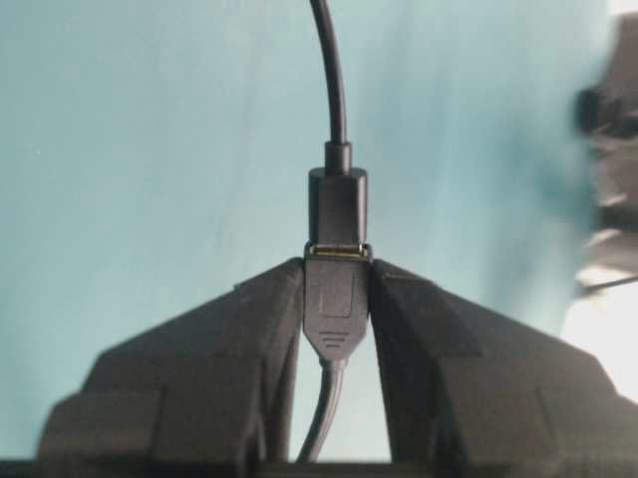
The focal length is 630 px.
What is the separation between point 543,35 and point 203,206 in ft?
0.844

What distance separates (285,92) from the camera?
0.259 metres

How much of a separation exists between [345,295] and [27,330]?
116mm

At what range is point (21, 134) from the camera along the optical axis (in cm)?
19.3

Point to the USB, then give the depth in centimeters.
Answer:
(338,251), 15.4 centimeters

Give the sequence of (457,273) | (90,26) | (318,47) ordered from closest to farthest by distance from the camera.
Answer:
(90,26), (318,47), (457,273)

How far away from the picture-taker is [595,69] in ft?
1.447

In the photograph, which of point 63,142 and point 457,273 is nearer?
point 63,142

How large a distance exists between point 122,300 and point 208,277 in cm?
3.7

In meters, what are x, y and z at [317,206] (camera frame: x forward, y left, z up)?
(0.154, -0.002, 0.007)

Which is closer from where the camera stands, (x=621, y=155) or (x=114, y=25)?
(x=114, y=25)

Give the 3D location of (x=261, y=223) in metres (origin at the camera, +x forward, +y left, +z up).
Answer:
(0.265, 0.019, 0.005)

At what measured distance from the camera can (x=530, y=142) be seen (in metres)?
0.399

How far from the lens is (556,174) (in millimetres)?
431

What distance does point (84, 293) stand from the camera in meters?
0.219

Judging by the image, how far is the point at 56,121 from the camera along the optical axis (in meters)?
0.200

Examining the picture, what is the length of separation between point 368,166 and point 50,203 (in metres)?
0.150

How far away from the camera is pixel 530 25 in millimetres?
373
